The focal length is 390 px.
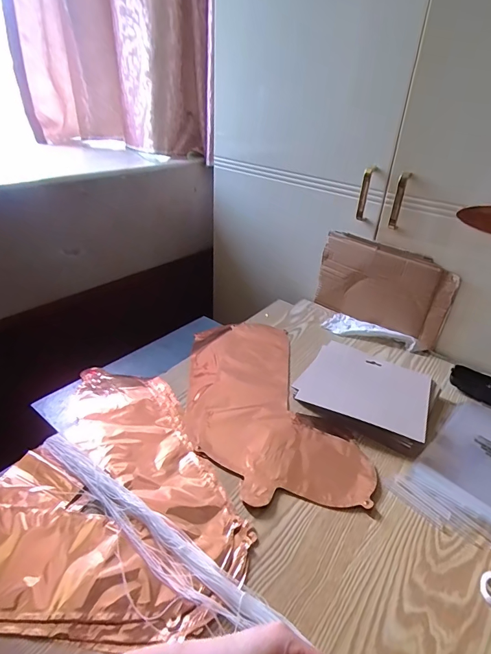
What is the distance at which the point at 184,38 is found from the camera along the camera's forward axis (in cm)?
116.7

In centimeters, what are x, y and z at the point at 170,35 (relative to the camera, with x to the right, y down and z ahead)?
(-22.5, -86.8, 115.7)

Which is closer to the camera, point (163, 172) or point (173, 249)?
point (163, 172)

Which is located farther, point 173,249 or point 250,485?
point 173,249

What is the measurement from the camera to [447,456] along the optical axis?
59.0cm

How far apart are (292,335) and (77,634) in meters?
0.60

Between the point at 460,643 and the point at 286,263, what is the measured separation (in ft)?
3.47

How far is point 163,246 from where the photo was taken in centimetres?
128.8

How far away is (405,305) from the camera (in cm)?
80.7

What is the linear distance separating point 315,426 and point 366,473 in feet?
0.34

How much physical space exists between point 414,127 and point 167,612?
78.5 cm

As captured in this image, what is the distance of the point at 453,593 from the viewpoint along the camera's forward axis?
0.41m

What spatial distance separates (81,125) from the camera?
152.9 centimetres

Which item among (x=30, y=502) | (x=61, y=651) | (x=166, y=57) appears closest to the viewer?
(x=61, y=651)

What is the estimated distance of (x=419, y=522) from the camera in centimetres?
48.0

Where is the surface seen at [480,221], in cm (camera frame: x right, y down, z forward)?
(40.5, -18.2, 67.1)

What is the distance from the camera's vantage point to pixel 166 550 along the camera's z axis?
0.43 m

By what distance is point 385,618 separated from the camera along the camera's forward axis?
0.39 metres

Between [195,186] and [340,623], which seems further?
[195,186]

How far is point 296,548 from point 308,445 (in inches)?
5.91

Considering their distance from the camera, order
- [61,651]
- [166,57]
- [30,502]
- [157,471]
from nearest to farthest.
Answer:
1. [61,651]
2. [30,502]
3. [157,471]
4. [166,57]

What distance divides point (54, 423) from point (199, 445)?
0.24 meters

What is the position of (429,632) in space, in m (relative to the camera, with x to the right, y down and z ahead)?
(0.181, 0.302, 0.383)
